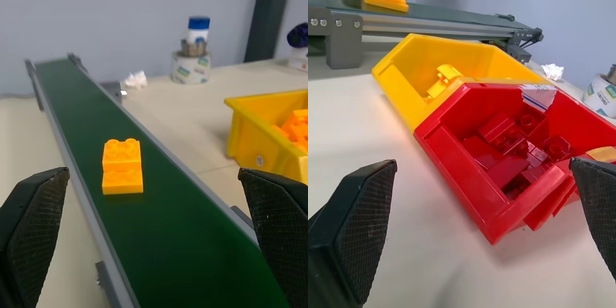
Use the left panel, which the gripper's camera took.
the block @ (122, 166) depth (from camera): 7.3 inches
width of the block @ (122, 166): 1.1 inches
